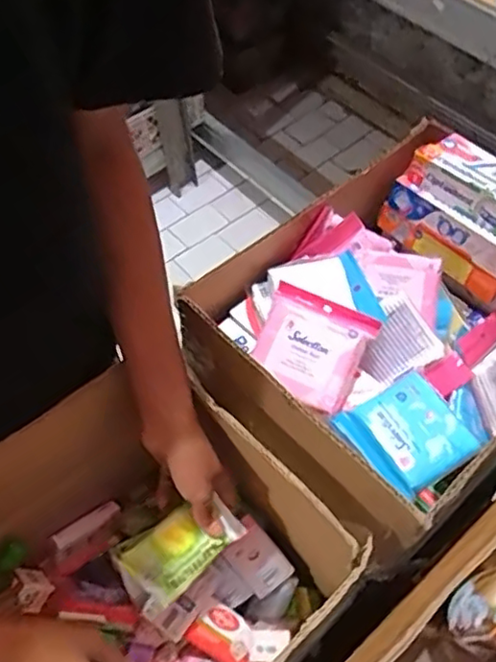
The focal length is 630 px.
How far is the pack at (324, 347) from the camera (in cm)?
59.1
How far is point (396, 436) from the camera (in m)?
0.551
